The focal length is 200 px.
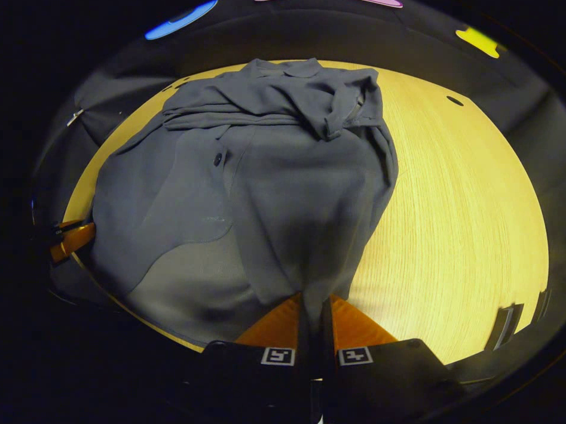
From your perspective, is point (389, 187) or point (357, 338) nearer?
point (357, 338)

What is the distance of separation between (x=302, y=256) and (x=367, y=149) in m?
0.148

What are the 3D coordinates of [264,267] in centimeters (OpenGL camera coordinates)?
(-1.6, -5.1, -14.8)

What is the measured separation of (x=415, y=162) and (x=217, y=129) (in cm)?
26.5

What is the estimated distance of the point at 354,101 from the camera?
0.200 m

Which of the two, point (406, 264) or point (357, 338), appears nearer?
point (357, 338)

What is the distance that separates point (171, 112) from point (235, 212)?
0.798ft

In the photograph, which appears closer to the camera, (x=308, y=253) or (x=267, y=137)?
(x=308, y=253)

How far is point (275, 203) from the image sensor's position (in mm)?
170

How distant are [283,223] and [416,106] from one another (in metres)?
0.365

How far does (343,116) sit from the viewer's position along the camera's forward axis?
187 millimetres

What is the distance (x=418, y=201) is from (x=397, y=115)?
18.9 centimetres

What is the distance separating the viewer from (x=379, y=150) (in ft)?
0.610

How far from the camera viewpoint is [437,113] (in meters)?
0.239

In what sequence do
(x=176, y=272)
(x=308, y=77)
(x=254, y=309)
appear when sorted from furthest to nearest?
(x=308, y=77), (x=176, y=272), (x=254, y=309)

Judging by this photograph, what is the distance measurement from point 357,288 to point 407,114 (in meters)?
0.322

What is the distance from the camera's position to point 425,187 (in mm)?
170

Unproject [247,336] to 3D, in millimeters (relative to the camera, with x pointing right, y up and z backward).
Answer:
(-22, -77, -83)

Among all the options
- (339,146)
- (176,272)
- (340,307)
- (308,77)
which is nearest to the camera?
(340,307)

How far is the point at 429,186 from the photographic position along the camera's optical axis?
170 millimetres

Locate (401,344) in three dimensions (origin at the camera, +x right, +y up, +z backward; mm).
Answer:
(51, -69, -54)

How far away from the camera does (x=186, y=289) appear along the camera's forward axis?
14.4 centimetres

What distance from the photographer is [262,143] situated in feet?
0.667
